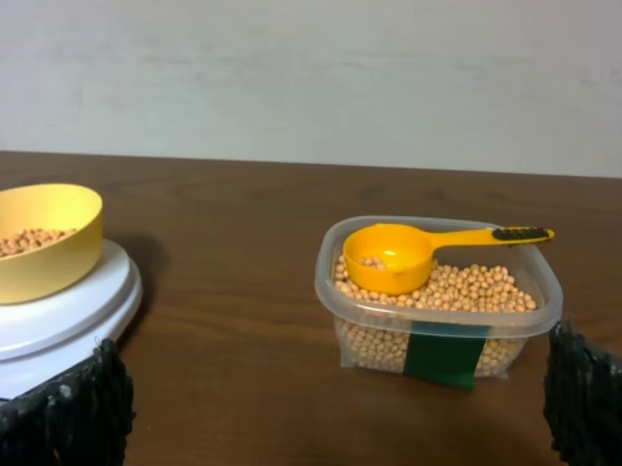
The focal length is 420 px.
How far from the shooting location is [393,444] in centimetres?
25.2

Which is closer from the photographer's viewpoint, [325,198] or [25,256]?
[25,256]

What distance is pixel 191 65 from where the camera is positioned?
56.1 cm

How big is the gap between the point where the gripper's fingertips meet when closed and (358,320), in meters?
0.162

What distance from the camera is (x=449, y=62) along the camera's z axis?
1.703ft

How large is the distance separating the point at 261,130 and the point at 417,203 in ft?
0.806

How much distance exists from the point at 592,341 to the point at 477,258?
0.357 feet

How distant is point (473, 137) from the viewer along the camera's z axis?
56.6 cm

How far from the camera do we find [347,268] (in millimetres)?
297

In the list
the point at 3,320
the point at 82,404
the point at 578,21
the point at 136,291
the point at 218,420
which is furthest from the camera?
the point at 578,21

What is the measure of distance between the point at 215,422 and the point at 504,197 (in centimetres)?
43.1

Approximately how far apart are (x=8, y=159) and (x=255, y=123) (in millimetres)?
380

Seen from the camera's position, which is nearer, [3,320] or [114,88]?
[3,320]

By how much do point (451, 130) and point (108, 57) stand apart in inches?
18.61

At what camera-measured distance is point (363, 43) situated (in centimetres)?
52.0

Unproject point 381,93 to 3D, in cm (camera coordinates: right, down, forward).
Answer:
(9.4, -18.4, 55.0)

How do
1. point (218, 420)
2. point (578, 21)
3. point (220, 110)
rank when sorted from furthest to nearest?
point (220, 110), point (578, 21), point (218, 420)

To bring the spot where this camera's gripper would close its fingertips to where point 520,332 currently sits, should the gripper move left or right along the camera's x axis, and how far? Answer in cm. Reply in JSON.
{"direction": "right", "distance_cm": 11.9}

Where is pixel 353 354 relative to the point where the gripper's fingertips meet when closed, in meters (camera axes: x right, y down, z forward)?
(0.026, 0.049, 0.195)

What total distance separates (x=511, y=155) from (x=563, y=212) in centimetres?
12.1

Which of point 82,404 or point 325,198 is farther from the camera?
point 325,198

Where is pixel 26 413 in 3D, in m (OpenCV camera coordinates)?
(-0.047, 0.030, 0.071)

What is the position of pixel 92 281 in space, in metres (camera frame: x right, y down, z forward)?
(-0.167, 0.037, 0.327)

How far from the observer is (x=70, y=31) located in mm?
557

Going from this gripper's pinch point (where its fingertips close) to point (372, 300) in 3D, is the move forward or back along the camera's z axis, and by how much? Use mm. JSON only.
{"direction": "forward", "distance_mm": 184}

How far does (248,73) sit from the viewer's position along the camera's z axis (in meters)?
0.557

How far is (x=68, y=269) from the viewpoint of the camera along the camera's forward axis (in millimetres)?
306
